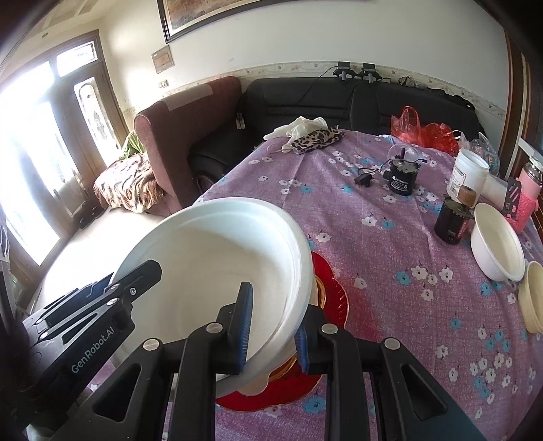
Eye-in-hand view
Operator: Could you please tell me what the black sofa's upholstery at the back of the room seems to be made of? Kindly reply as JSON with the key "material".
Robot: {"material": "leather or faux leather"}
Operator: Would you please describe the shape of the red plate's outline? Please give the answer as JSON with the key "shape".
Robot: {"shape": "round"}
Operator: Estimate the camera's range to the leopard pouch at (315,137).
Robot: Close to 0.506m.
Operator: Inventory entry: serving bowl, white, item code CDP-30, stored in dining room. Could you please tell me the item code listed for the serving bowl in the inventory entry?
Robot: The item code is CDP-30.
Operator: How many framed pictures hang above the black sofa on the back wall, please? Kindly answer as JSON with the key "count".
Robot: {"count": 1}
